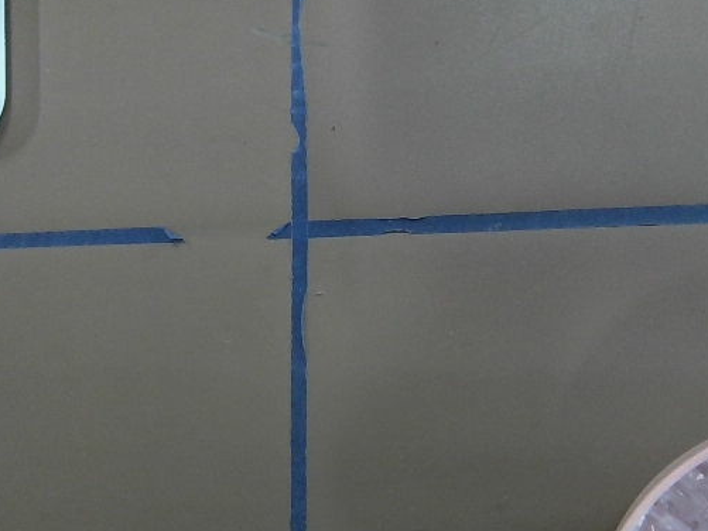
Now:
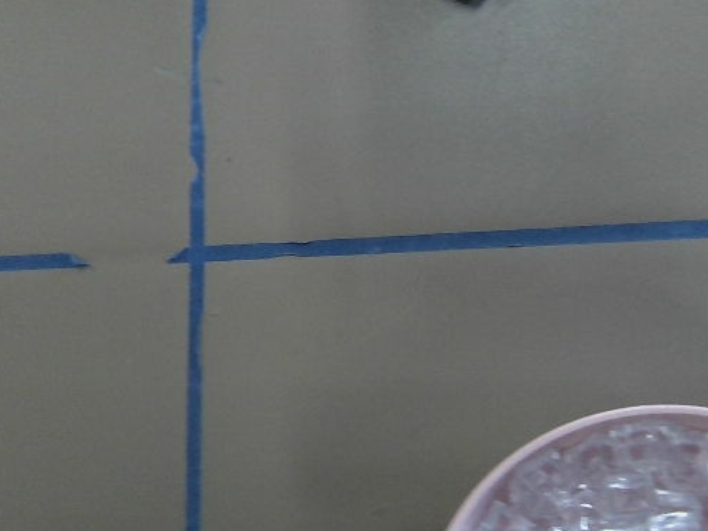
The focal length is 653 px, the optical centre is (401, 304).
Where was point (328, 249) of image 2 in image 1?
[443, 226]
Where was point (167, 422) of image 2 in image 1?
[269, 408]
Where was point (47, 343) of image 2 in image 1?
[140, 323]
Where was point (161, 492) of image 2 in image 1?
[263, 480]
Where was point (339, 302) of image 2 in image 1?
[455, 283]
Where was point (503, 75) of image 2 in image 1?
[641, 35]
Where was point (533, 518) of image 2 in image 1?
[687, 521]
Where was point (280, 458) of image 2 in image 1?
[390, 447]
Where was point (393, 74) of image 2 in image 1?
[516, 34]
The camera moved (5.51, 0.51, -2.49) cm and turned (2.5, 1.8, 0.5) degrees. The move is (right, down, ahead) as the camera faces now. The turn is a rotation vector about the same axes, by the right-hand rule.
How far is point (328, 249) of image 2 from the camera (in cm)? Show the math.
Same point in image 1: (443, 226)
Lens distortion: small
Without the rotation = (443, 226) rotated by (-2.5, -1.8, -0.5) degrees = (422, 255)
Disparity in x = 422 - 328 = 94 px
Pixels from centre = 422 - 401 = 21 px
Depth = (focal length * move right - pixels from centre * move ahead) / disparity = (653 * 5.51 - 21 * (-2.49)) / 94 = (3598.03 - (-52.29)) / 94 = 3650.32 / 94 = 38.8 cm
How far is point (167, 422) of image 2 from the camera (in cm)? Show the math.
Same point in image 1: (269, 408)
Lens distortion: small
Without the rotation = (269, 408) rotated by (-2.5, -1.8, -0.5) degrees = (247, 440)
Disparity in x = 247 - 167 = 80 px
Pixels from centre = 247 - 401 = -154 px
Depth = (focal length * move right - pixels from centre * move ahead) / disparity = (653 * 5.51 - (-154) * (-2.49)) / 80 = (3598.03 - 383.46) / 80 = 3214.57 / 80 = 40.2 cm
